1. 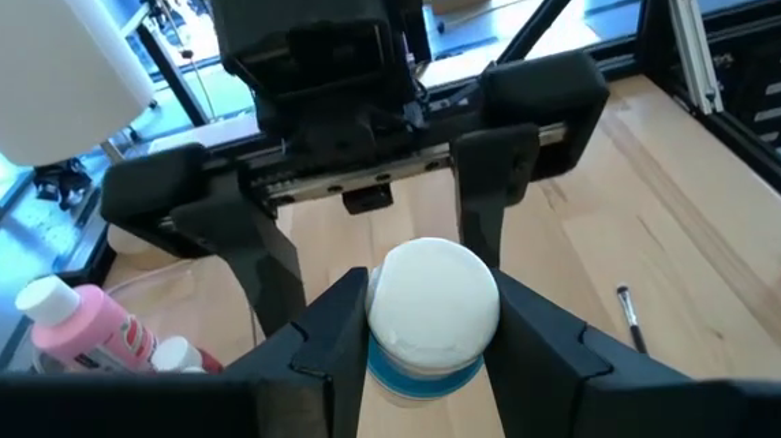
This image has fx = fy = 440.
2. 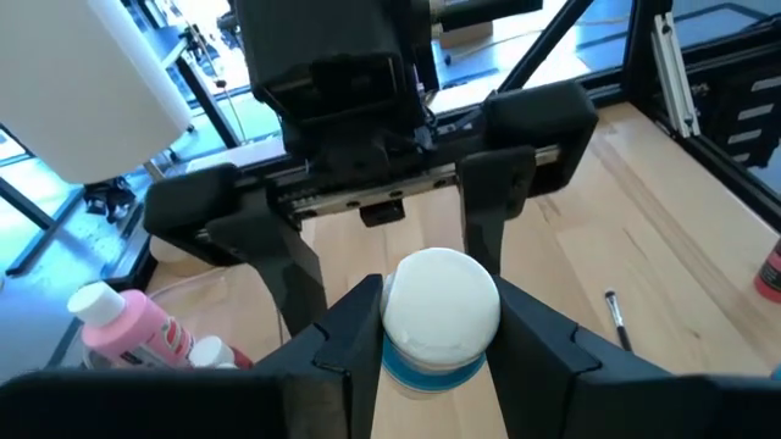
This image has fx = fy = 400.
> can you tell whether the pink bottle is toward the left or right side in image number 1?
left
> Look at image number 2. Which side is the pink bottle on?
left
